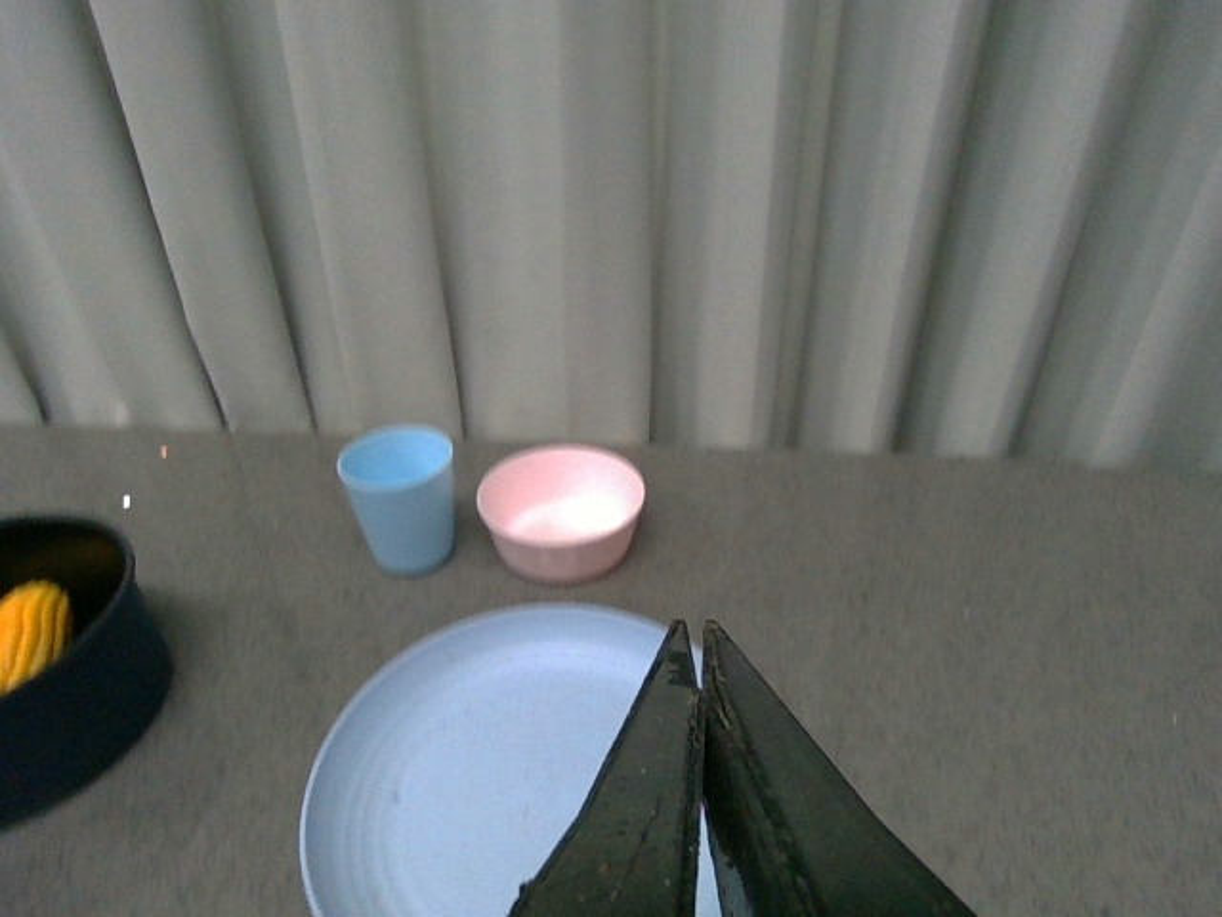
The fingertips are 27.9 cm off the work surface.
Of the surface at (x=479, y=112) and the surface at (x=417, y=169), the surface at (x=479, y=112) is higher.
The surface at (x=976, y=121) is 26.8 cm above the work surface.
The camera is 35.1 cm above the work surface.
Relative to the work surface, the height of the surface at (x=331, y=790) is 2.3 cm.
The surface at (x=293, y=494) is 0.0 cm above the work surface.
